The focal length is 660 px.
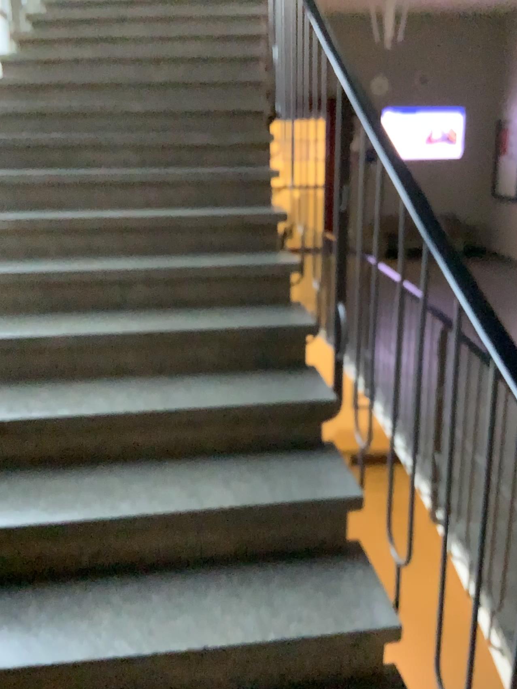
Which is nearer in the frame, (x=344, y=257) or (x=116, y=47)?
(x=344, y=257)

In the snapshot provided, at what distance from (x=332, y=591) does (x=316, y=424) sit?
21.2 inches

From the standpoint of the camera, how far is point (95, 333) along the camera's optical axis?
2210mm

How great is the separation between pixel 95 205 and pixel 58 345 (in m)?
0.89

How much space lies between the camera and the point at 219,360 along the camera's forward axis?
2222 mm

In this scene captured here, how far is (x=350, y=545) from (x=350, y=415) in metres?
0.35

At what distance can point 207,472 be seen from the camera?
1.88 m

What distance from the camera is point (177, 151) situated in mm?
3212

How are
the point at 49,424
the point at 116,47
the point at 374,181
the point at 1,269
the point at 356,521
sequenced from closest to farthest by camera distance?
the point at 374,181 < the point at 356,521 < the point at 49,424 < the point at 1,269 < the point at 116,47

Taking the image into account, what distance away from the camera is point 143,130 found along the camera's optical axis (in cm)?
335

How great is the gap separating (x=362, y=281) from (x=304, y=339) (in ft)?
1.70

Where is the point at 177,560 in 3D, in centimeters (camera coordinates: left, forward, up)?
(21, 175, -57)

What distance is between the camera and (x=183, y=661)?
1465 mm

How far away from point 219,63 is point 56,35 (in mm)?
1100

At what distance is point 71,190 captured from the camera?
9.54 ft

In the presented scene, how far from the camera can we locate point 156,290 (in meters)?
2.43

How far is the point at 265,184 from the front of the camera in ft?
10.0

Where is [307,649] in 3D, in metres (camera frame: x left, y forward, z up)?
(-0.11, 1.51, -0.69)

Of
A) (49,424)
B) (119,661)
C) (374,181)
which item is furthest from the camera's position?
(49,424)

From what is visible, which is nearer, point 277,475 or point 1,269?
point 277,475

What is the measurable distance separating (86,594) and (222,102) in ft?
9.01

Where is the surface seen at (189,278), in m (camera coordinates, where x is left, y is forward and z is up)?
(0.26, 2.44, 0.24)

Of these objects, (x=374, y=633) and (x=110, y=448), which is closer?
(x=374, y=633)
